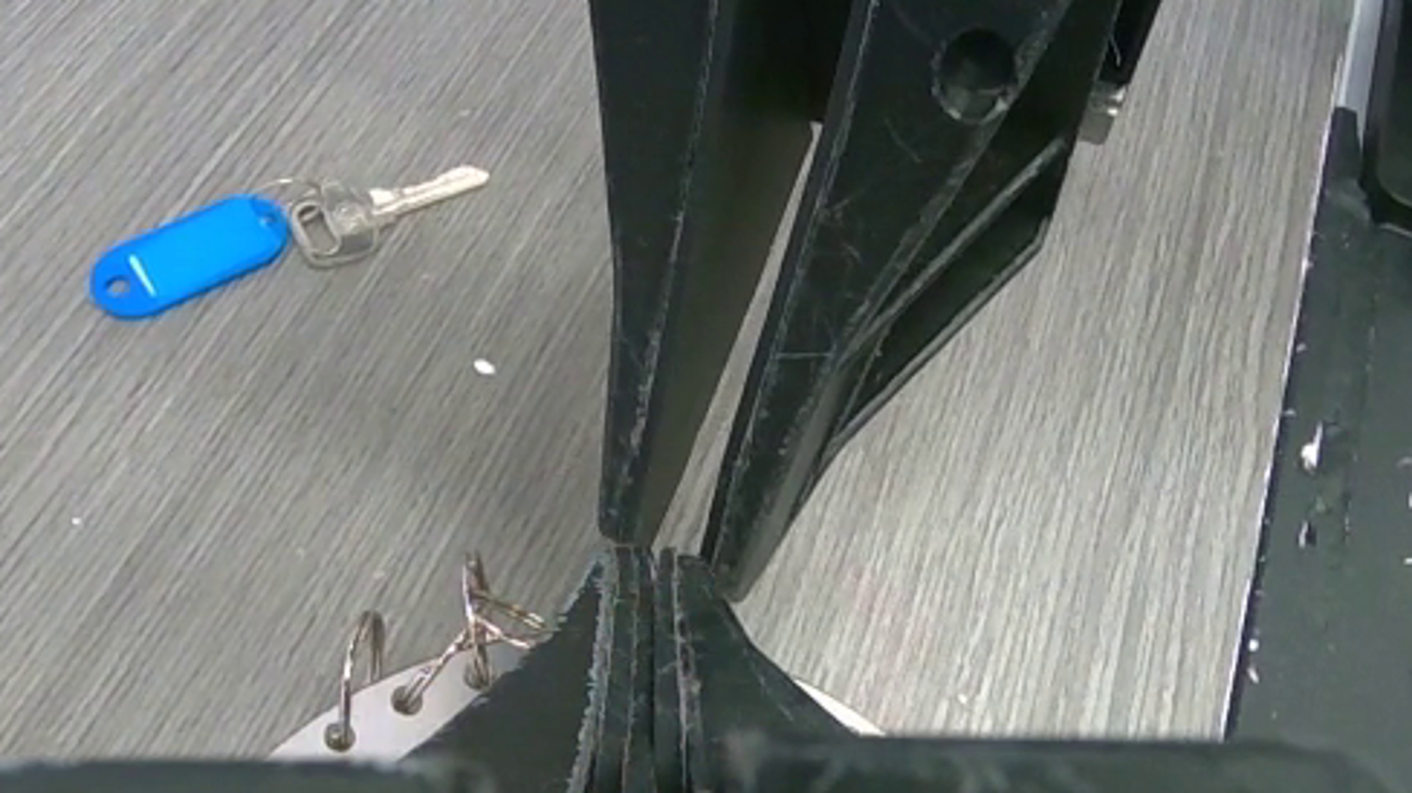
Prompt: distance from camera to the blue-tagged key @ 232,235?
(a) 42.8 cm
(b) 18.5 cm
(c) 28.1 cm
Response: (c) 28.1 cm

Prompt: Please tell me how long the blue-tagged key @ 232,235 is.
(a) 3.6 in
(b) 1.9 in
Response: (b) 1.9 in

